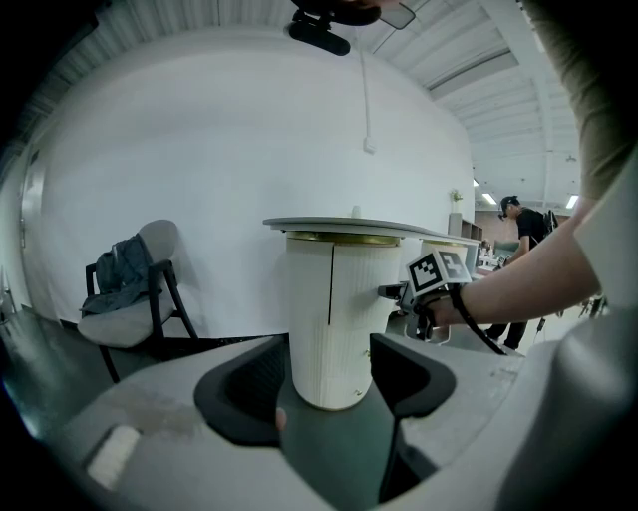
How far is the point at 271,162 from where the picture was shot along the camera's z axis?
2.259 feet

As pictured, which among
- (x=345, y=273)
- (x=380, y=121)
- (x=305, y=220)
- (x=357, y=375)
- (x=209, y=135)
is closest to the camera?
(x=305, y=220)

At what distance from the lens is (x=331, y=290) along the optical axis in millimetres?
350

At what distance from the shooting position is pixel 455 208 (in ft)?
4.191

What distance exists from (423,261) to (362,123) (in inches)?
43.03

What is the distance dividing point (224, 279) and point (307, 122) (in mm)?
1009

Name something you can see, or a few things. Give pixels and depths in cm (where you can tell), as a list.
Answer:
- ribbed white pedestal (328,320): 36.7 cm
- chair (118,327)

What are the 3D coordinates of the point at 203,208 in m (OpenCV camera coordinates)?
(-0.596, -0.244, 0.618)

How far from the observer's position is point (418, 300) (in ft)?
0.742

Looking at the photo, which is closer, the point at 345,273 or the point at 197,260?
the point at 345,273

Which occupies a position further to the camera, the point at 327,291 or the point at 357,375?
the point at 357,375

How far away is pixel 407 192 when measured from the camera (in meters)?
1.018

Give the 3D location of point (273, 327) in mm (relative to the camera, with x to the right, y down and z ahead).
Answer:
(-304, 442, 855)

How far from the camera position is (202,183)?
0.592 metres

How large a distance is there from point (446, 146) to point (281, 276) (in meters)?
2.088

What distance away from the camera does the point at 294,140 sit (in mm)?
701

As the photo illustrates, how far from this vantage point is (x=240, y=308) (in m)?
0.768

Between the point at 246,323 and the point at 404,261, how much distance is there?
121.5 cm
